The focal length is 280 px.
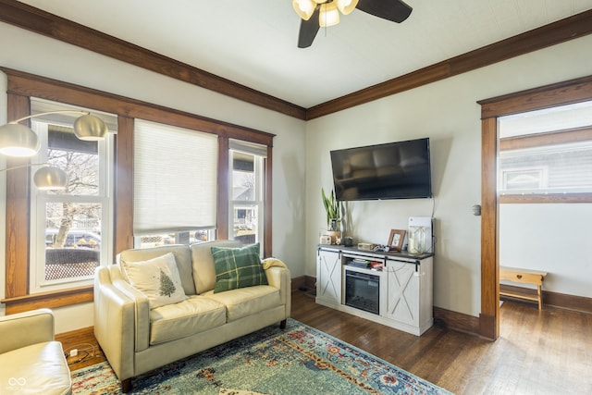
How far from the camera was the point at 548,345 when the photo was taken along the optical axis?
263cm

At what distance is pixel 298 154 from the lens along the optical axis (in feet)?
15.0

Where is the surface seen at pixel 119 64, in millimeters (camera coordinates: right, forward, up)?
(-1792, 2805, 1354)

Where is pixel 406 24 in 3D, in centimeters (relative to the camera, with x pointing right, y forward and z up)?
(99, 247, 155)

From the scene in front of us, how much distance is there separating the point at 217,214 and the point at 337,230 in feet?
5.52

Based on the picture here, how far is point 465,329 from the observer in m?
2.93

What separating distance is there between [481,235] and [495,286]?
0.51m

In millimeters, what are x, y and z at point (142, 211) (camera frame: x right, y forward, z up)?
(-1628, 2934, -148)

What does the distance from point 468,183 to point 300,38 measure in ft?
7.52

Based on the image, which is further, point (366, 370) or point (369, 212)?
point (369, 212)

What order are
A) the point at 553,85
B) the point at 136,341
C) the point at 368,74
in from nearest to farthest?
the point at 136,341 < the point at 553,85 < the point at 368,74

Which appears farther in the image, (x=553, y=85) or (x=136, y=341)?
(x=553, y=85)

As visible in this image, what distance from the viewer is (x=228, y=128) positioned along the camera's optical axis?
3648 mm

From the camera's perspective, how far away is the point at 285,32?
2.59 meters

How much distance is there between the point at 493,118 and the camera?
2.82 meters

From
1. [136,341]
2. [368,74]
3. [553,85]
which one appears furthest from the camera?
[368,74]

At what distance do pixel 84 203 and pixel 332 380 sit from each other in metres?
2.72

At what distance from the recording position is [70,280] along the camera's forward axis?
2.56m

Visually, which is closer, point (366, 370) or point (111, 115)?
point (366, 370)

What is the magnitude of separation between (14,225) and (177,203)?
4.35 ft

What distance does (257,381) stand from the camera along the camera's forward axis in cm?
206

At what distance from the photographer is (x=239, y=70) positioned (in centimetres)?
335

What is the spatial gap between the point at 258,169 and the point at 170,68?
1.68m
